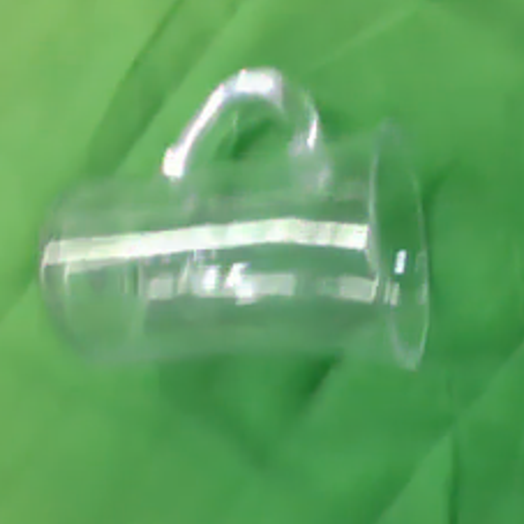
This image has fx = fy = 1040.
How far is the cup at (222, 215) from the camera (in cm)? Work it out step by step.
Physical size ≈ 15.2 cm
Opposite edges: (53, 210), (420, 221)
Size in pixels = sqrt((420 - 53)^2 + (221 - 210)^2) = 367 px
Depth = focal length * physical size / size in pixels = 1040 * 15.2 / 367 = 43.1 cm
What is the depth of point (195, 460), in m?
0.441
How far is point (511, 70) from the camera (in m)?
0.417
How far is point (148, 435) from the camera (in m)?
0.443
